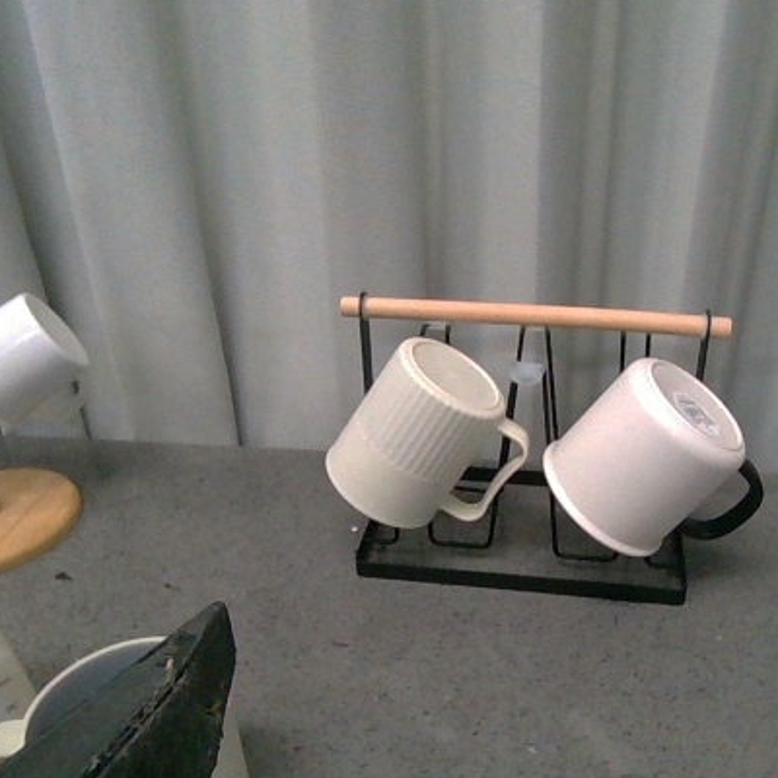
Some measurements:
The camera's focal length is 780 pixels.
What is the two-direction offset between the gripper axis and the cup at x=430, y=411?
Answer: Left 3.4 cm, down 13.5 cm.
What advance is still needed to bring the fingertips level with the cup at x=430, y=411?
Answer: 32.2 cm.
